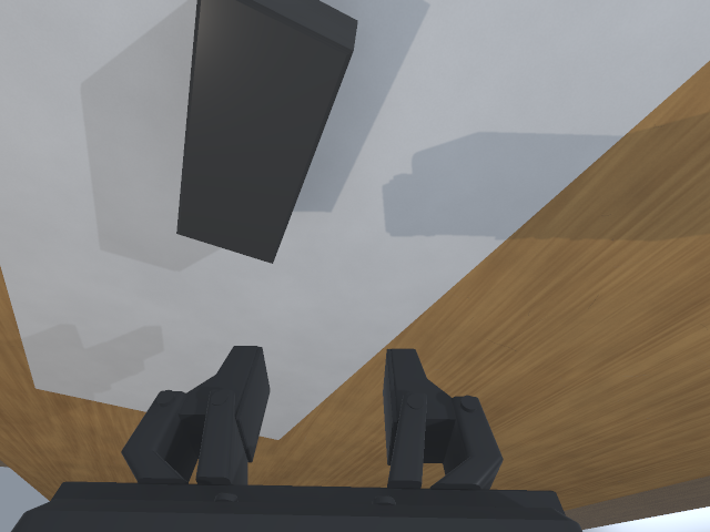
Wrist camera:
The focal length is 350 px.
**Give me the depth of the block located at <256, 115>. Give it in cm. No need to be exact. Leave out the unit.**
11

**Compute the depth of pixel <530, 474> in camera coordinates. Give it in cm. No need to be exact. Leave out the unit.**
50

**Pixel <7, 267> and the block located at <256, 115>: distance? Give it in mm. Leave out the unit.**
230

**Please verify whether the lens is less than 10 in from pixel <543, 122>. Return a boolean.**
True

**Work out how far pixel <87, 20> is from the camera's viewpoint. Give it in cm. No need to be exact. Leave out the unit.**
13

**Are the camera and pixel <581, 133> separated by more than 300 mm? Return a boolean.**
False

